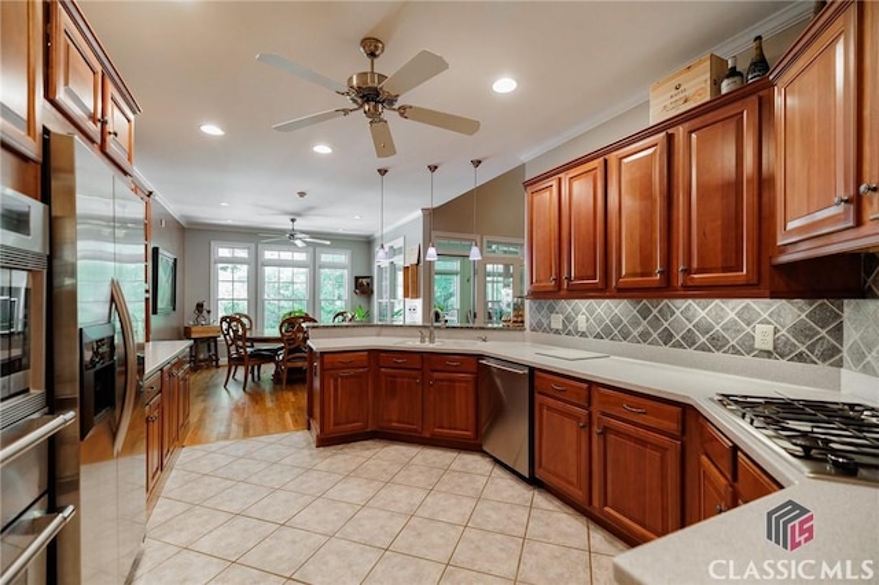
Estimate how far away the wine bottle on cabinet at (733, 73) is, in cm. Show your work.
Opposite edges: (734, 56), (722, 94)
Actual size ≈ 20.0 cm
Size in pixels = sqrt((734 - 722)^2 + (94 - 56)^2) = 40 px
Focal length ≈ 390 px
Depth = focal length * actual size / size in pixels = 390 * 20.0 / 40 = 195.0 cm
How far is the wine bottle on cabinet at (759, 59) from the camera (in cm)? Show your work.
Opposite edges: (761, 35), (750, 82)
Actual size ≈ 23.5 cm
Size in pixels = sqrt((761 - 750)^2 + (82 - 35)^2) = 48 px
Depth = focal length * actual size / size in pixels = 390 * 23.5 / 48 = 190.9 cm
